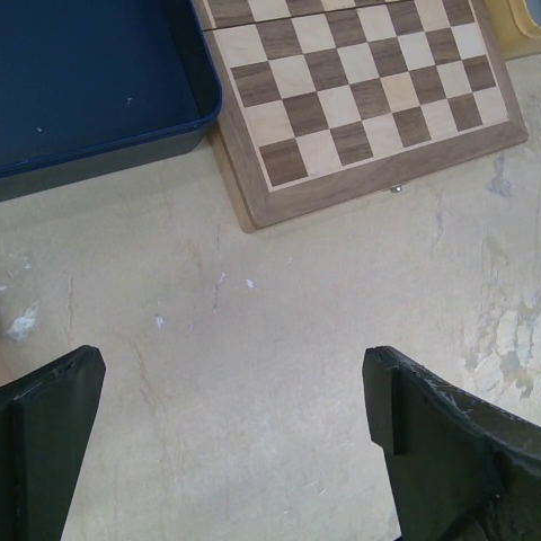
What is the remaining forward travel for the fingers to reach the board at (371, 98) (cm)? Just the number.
28.0
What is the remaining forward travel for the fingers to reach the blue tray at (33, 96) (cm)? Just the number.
21.8
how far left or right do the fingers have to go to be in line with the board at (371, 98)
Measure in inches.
right by 3.7
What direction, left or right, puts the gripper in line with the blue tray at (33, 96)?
left
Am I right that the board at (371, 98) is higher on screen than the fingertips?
yes
